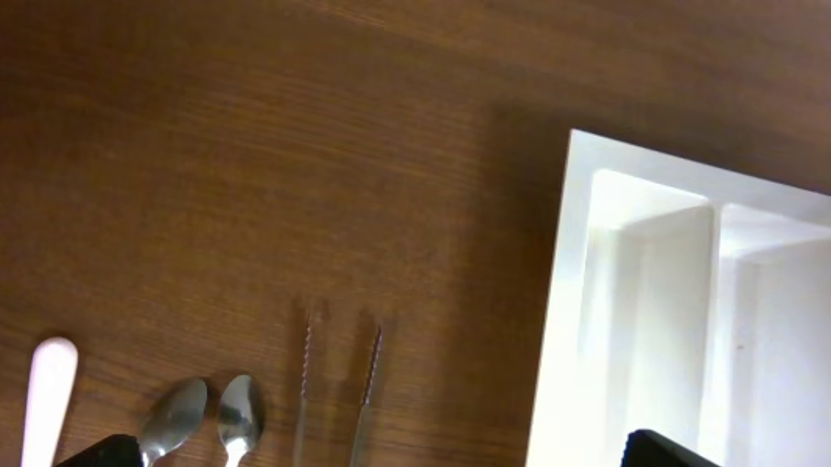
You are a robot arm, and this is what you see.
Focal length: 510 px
**Question:** A vertical line starts at the photo's centre and slides sideways. To reach a side edge without ever crossing the white handle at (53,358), which way should it slide, right or left?
**Answer:** Right

**Question:** From the camera's view, which way, left or right, would the white handle need to slide to meet the gripper?
**Answer:** Right

